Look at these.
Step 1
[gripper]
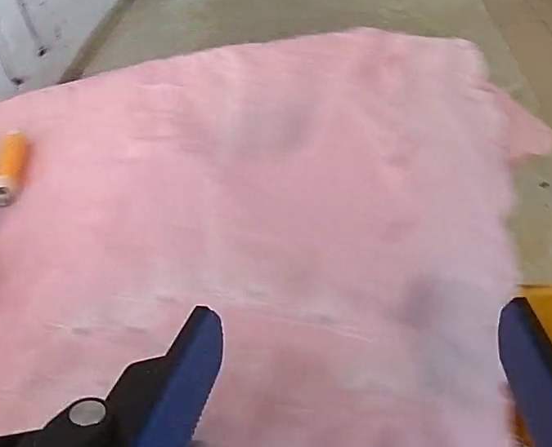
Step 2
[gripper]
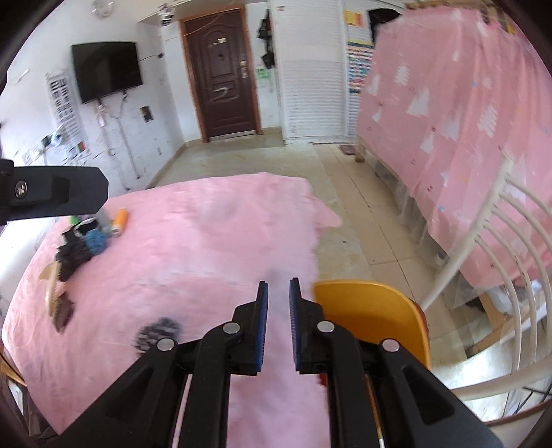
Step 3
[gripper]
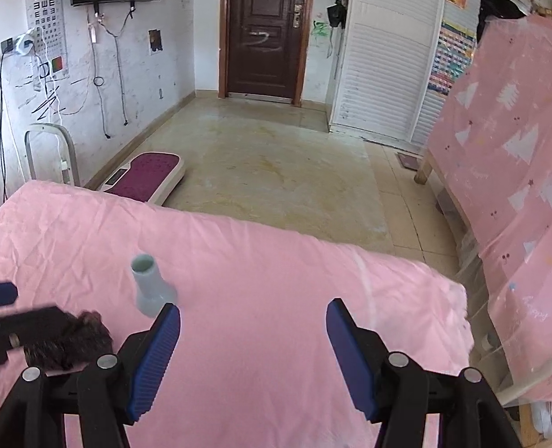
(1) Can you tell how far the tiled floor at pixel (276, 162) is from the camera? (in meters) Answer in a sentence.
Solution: I'd estimate 1.862 m.
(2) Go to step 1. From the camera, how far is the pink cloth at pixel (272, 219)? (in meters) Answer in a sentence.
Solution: It's roughly 0.198 m from the lens.
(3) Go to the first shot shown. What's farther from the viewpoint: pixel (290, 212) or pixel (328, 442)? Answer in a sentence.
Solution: That's pixel (290, 212).
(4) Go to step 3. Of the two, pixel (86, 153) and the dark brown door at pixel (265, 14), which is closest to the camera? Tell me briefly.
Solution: Pixel (86, 153), it seems.
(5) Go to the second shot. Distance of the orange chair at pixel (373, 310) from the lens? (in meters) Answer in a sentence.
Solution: That's 0.303 m.
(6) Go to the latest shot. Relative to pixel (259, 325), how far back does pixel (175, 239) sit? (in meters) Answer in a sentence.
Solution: That's about 0.055 m.
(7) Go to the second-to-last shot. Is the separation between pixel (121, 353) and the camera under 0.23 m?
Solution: yes
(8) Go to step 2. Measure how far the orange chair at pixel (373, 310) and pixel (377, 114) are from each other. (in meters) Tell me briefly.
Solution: Just about 1.640 m.
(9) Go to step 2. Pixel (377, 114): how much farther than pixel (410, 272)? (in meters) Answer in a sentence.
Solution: Pixel (377, 114) is 0.351 m farther back.
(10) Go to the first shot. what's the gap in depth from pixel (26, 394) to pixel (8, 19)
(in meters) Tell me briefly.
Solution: Roughly 1.455 m farther from the camera.
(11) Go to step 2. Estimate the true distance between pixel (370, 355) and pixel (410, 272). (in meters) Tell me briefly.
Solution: Looks like 1.190 m.
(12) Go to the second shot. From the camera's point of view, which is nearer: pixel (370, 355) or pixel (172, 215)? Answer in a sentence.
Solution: Pixel (370, 355) is in front.
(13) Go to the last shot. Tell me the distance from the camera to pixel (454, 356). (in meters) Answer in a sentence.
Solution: Pixel (454, 356) sits about 0.181 m away.
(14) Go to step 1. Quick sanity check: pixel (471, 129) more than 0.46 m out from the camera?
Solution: no
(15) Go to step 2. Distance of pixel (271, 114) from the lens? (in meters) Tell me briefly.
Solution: 2.656 m, roughly.
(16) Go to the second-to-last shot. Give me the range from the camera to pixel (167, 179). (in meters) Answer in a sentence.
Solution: Pixel (167, 179) sits about 2.087 m away.
